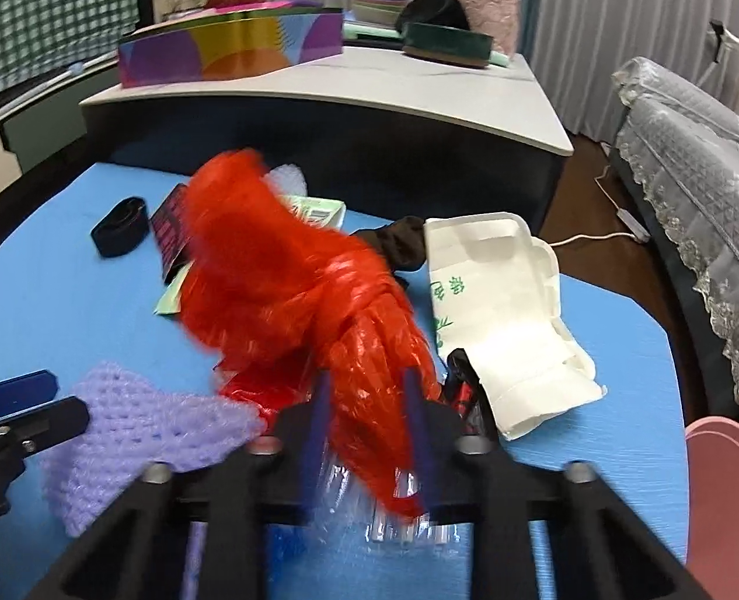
Question: If I'm looking through this camera, how far away is point [107, 393]? (Unit: centimeters)
Answer: 13.4 cm

Question: If I drew a straight line from point [107, 393] to point [530, 336], how long would it be? (Unit: centimeters)
Answer: 23.4 cm

Question: Give an estimate of the distance between point [625, 280] and point [292, 258]. (Unit: centimeters)
Answer: 93.5 cm

Question: how far is point [304, 177] from point [284, 173] in real life
(Unit: centimeters)
Answer: 2.4 cm

Question: Could you estimate how far point [304, 177] is from the camera? (Unit: centimeters)
Answer: 29.5 cm

Question: what is distance of point [625, 280] to the camera
(Unit: centimeters)
Answer: 75.6 cm

